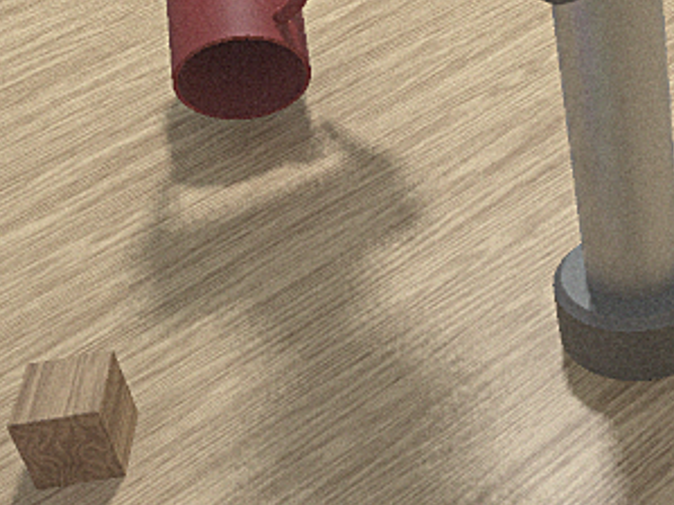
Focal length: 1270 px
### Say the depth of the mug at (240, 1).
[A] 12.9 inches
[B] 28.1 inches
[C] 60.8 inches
[B] 28.1 inches

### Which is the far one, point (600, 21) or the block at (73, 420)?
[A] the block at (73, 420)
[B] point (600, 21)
[A] the block at (73, 420)

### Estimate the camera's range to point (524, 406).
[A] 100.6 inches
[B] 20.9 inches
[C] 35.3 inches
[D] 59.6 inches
[B] 20.9 inches

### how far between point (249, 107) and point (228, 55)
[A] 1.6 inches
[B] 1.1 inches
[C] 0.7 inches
[A] 1.6 inches

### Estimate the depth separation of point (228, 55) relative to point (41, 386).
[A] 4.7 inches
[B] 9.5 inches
[B] 9.5 inches

